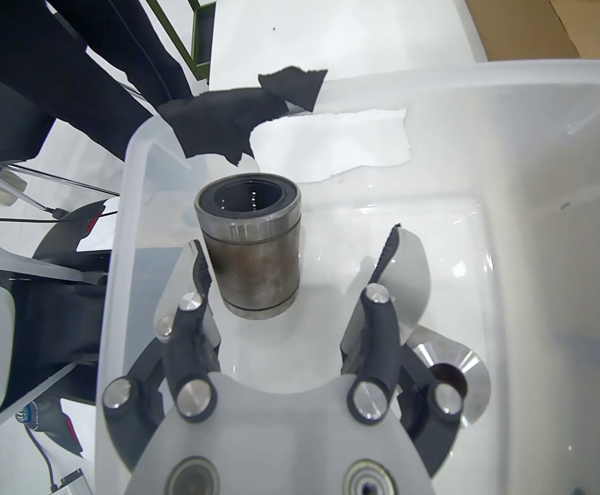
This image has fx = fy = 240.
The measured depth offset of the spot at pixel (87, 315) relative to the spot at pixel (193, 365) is 0.401 m.
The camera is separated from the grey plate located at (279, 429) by 0.054 m.
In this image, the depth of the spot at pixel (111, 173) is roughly 0.905 m.
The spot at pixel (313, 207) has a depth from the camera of 0.172 m.
